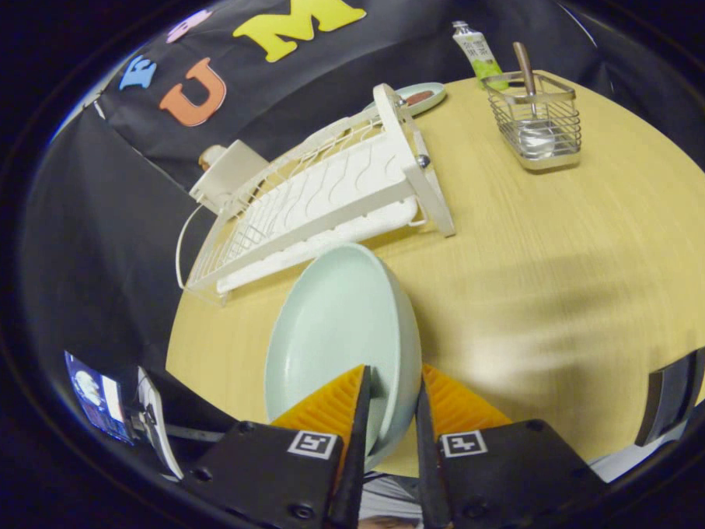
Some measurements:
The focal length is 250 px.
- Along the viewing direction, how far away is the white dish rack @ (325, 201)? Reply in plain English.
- Measured from the camera, the white dish rack @ (325, 201) is 36 cm away.
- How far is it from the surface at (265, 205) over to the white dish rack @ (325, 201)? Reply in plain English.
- Taking depth into account, the surface at (265, 205) and the white dish rack @ (325, 201) are 20 cm apart.
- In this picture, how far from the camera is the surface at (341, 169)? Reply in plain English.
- The surface at (341, 169) is at a depth of 40 cm.
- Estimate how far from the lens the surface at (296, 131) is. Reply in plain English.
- The distance from the camera to the surface at (296, 131) is 72 cm.
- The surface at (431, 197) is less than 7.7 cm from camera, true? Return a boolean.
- false
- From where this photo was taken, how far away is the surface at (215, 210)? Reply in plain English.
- The distance from the camera to the surface at (215, 210) is 58 cm.
